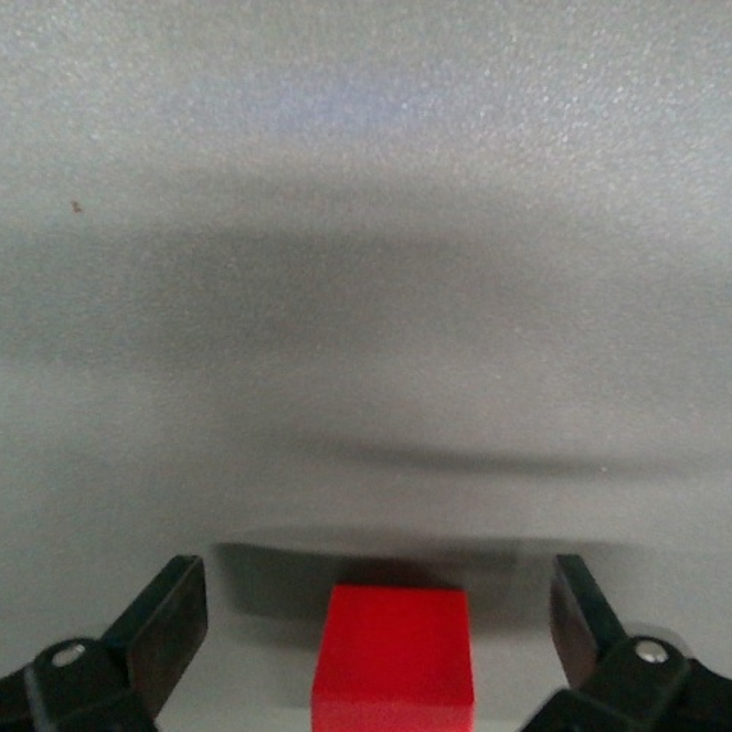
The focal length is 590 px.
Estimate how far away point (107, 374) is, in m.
0.138
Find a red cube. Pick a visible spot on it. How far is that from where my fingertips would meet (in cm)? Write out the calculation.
Where the fingertips would meet: at (366, 583), depth ≈ 16.4 cm
Red cube: at (395, 659), depth ≈ 13.0 cm
Ahead = object depth - fingertip depth = 13.0 - 16.4 = -3.4 cm
Right of the fingertips ≈ 0.9 cm
Down from the fingertips ≈ 0.5 cm
Distance = sqrt(ahead^2 + right^2 + down^2) = sqrt((-3.4)^2 + 0.9^2 + 0.5^2) = 3.6 cm
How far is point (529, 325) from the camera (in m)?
0.134
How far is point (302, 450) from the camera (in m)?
0.143
